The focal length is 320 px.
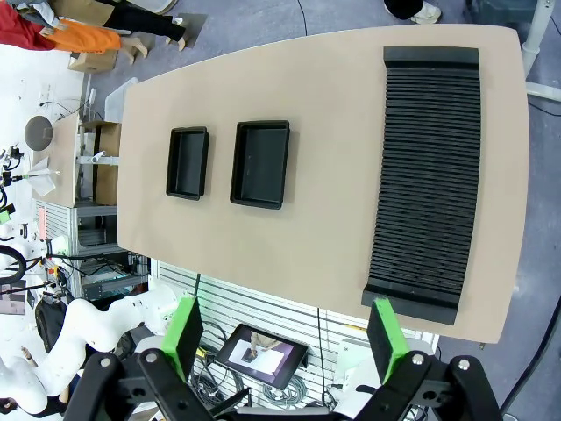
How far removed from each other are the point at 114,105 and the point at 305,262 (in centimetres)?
257.6

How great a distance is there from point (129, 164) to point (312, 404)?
3.252 feet

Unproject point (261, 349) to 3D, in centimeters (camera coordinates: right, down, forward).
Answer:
(-5.4, 37.7, 85.0)

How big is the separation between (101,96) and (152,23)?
145.6 cm

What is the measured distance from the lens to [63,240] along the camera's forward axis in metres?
1.696

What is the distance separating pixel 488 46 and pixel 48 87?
385.6 centimetres

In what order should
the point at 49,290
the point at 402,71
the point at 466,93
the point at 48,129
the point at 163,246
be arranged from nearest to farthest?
the point at 466,93, the point at 402,71, the point at 163,246, the point at 48,129, the point at 49,290

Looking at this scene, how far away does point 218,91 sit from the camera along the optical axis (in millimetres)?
766

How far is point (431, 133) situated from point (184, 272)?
907 mm

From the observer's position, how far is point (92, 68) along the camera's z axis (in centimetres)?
261.5

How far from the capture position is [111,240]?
2384 millimetres

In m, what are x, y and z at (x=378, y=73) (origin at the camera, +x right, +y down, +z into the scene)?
(0.193, -0.287, 0.552)

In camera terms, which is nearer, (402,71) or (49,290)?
(402,71)

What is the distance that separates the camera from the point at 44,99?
2.583m

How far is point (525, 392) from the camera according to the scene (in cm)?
104.3

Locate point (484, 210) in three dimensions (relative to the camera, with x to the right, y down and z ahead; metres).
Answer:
(0.356, -0.014, 0.467)

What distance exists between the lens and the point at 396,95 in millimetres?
519

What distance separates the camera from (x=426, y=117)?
0.494 meters

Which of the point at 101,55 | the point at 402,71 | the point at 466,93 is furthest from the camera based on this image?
the point at 101,55

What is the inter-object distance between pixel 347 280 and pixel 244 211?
0.293 metres

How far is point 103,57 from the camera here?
2481 mm

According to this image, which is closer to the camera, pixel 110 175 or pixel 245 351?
pixel 245 351

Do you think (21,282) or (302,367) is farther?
(21,282)
